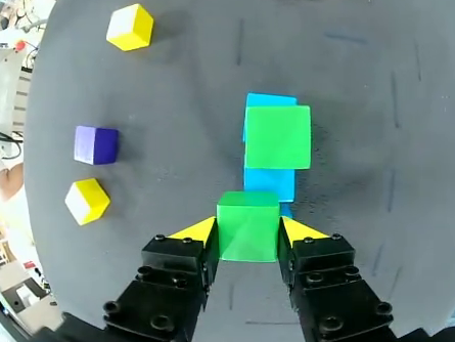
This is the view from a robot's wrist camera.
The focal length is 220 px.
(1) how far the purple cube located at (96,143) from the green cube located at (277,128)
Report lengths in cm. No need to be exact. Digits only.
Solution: 14
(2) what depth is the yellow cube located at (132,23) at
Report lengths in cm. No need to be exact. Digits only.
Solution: 13
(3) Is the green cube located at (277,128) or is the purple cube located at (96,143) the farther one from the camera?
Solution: purple cube
